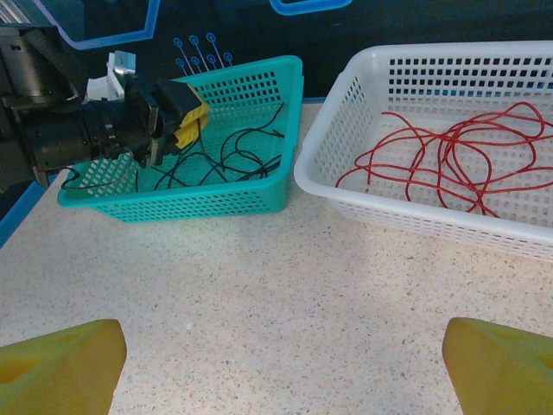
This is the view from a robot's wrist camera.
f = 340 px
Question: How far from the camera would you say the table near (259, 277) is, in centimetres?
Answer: 43.7 centimetres

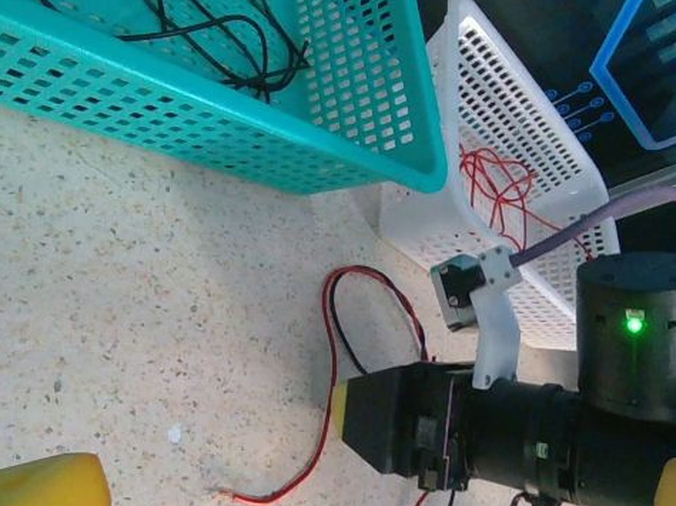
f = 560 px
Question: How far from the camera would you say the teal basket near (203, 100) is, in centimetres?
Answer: 23.8 centimetres

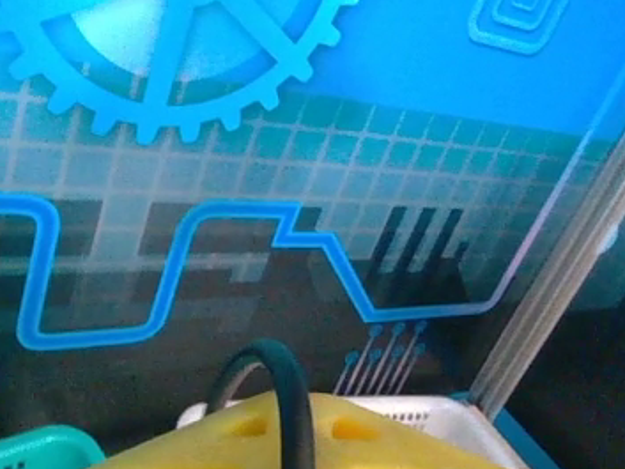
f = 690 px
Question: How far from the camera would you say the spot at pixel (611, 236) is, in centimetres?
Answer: 87.5 centimetres

